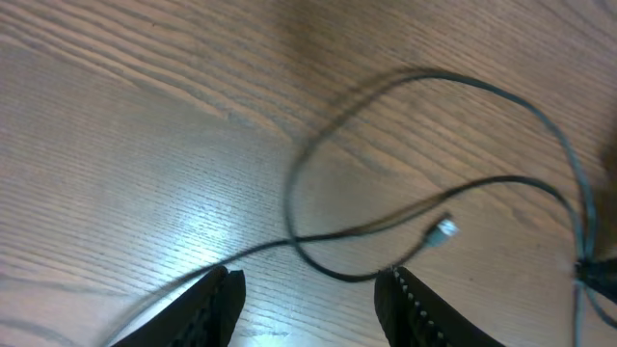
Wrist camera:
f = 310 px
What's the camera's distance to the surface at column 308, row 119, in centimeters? 28.2cm
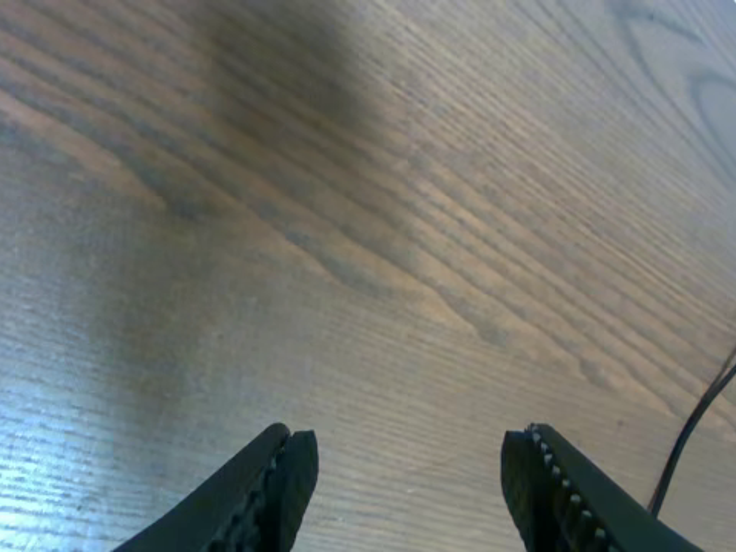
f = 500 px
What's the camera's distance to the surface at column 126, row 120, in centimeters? 20.0cm
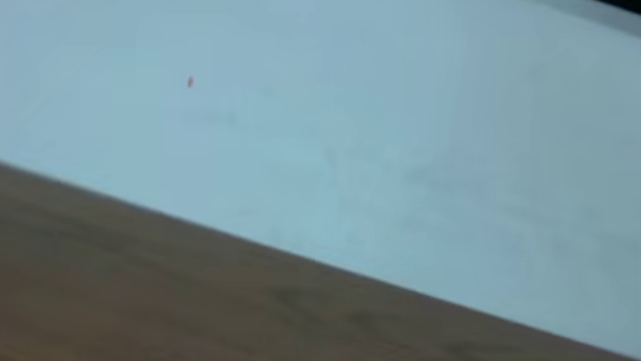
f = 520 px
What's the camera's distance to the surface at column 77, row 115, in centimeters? 61.5cm
